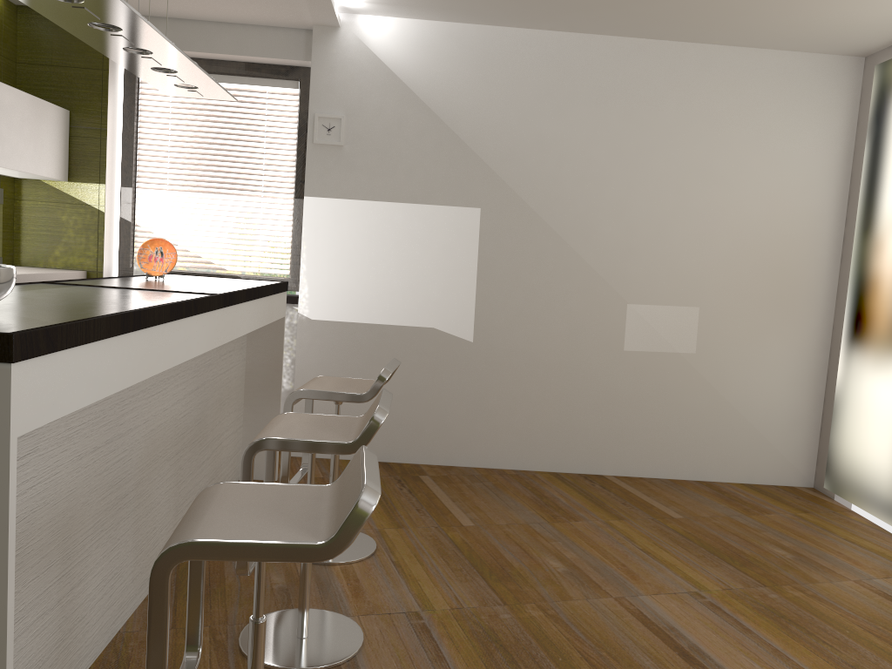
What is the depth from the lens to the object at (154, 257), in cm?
360.4
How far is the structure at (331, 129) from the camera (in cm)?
472.1
